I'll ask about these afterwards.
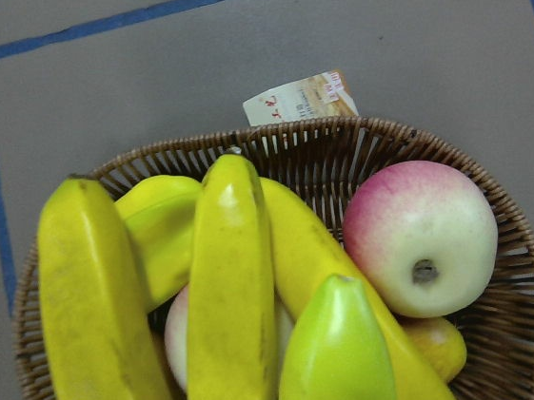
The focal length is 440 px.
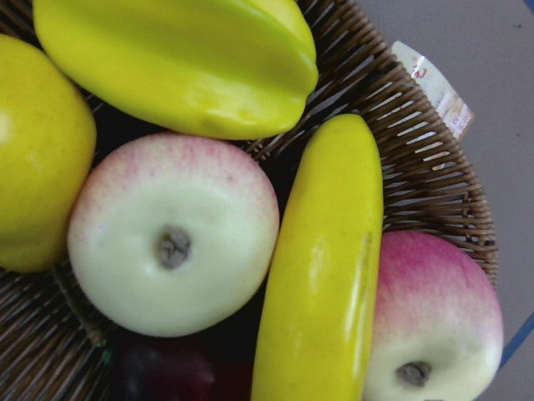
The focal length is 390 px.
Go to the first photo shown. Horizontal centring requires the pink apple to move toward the left.
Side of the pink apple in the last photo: left.
